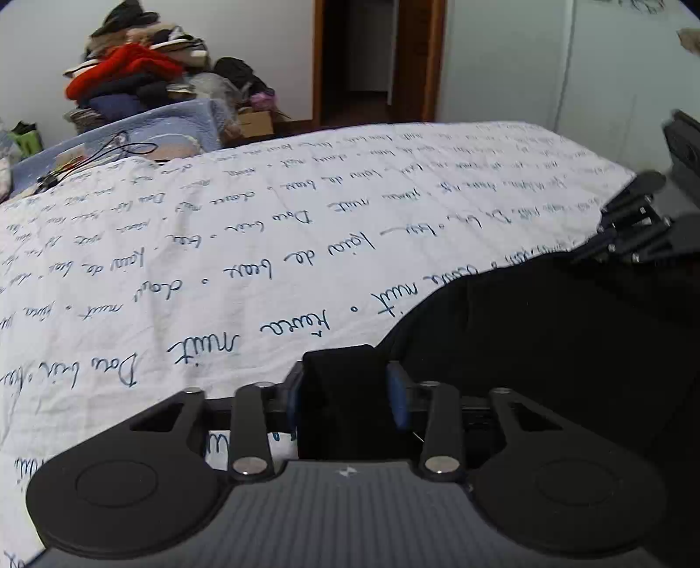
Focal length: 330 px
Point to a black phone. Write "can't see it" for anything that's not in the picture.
can't see it
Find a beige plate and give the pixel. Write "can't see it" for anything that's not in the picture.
can't see it
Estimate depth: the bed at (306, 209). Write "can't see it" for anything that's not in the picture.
Somewhere near 309 mm.
